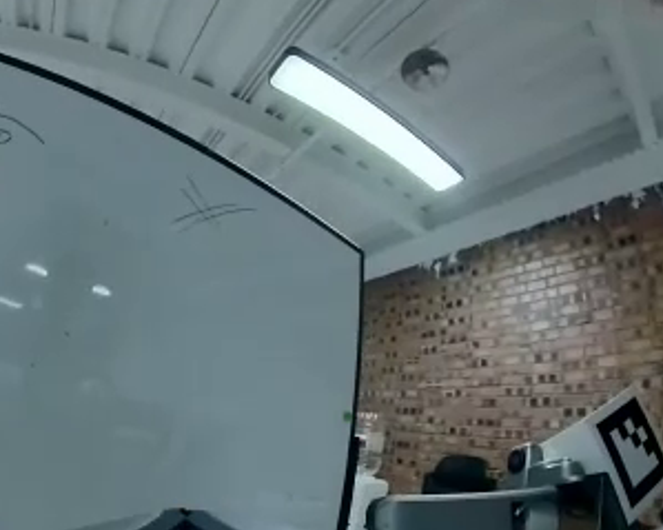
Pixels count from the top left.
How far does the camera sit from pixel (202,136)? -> Approx. 221.0 cm.
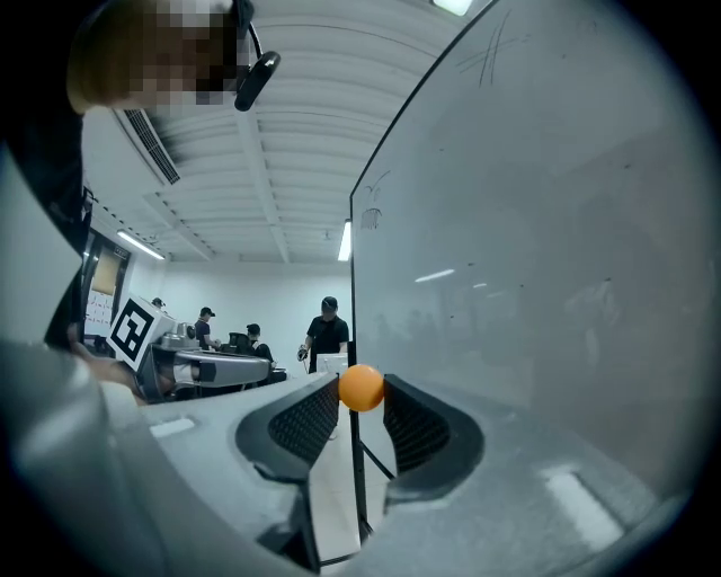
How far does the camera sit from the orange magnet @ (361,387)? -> Approx. 9.7 cm.
